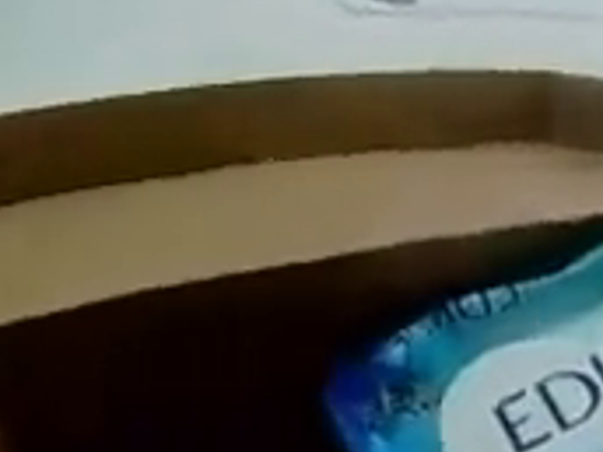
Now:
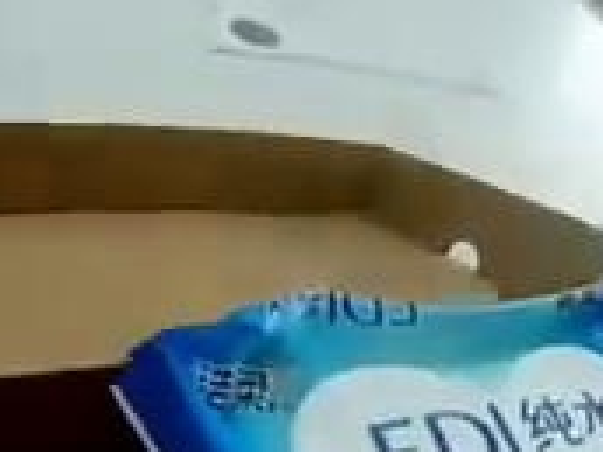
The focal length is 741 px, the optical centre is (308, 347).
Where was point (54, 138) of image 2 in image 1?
[233, 96]
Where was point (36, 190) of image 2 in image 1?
[224, 147]
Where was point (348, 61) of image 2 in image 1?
[481, 8]
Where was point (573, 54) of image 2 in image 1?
out of view
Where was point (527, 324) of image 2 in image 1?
moved
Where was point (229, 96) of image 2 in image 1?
[379, 52]
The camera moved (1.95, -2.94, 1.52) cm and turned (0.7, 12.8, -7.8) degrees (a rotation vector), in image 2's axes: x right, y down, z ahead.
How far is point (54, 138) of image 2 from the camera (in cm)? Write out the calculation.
In image 1: (233, 96)
Lens distortion: too large to triangulate
Depth ≈ 29.2 cm
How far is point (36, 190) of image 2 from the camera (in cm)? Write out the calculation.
In image 1: (224, 147)
Lens distortion: too large to triangulate
Depth ≈ 29.7 cm
